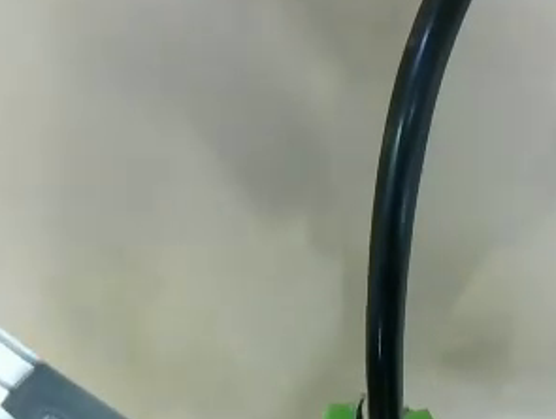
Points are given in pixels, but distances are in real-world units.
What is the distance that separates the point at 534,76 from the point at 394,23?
3.4cm

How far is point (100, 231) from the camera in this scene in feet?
0.554

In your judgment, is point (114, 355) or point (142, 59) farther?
point (114, 355)

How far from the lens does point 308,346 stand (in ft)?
0.573

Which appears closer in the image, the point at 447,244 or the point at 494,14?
the point at 494,14

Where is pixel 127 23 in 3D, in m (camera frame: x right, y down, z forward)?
(-0.035, -0.042, 0.149)

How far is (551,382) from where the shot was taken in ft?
0.564

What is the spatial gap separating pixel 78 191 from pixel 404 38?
0.086 m

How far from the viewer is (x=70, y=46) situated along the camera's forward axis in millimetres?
153

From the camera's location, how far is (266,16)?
0.478 ft

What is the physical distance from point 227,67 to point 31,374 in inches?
10.82

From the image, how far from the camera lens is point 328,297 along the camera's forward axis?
0.169 m

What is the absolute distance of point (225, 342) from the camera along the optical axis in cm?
17.7

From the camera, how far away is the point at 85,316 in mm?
178

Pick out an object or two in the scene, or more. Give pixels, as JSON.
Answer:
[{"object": "cable", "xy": [406, 133]}]

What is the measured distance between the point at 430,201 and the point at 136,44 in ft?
0.253

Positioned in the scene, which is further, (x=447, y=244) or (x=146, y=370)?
(x=146, y=370)

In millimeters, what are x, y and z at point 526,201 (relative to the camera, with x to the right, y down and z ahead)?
(59, -2, 154)
